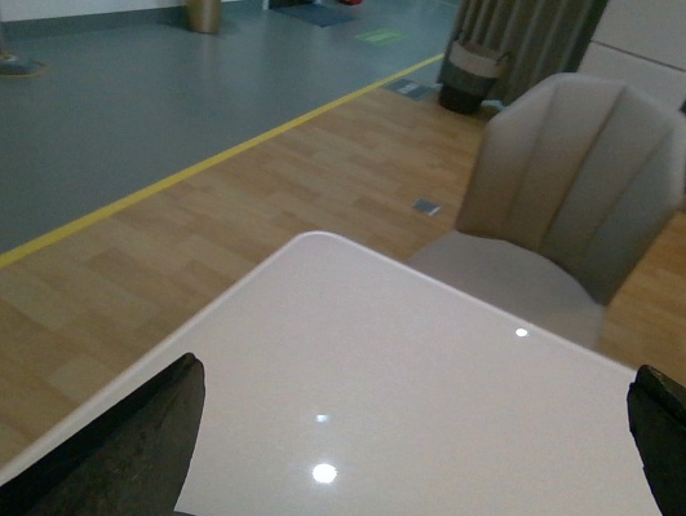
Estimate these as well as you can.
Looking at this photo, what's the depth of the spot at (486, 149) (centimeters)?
130.3
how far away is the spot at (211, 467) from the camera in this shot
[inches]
16.9
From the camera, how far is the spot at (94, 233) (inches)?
73.7
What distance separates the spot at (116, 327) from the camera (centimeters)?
153.7
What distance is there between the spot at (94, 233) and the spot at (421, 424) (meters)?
1.691
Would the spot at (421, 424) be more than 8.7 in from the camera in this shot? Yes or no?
yes
